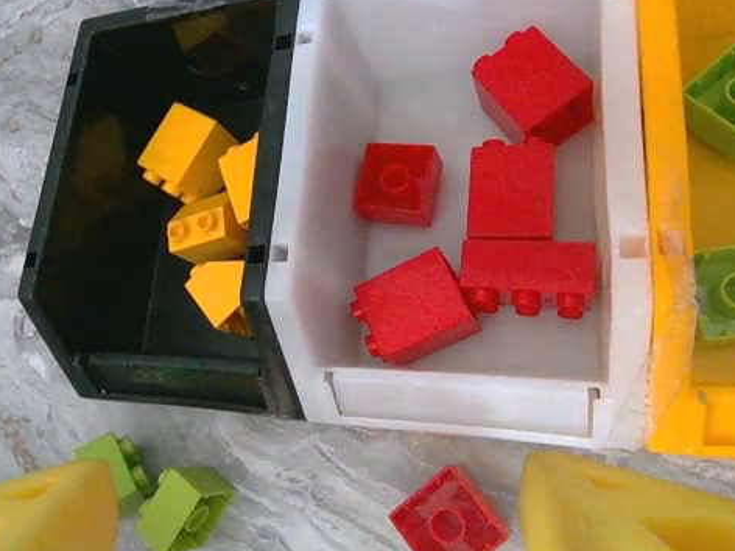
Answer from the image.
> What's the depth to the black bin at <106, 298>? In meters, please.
0.299
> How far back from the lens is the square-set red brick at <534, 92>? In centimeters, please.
24.3
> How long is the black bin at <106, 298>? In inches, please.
7.1
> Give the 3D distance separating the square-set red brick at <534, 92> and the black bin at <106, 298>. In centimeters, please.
21.7
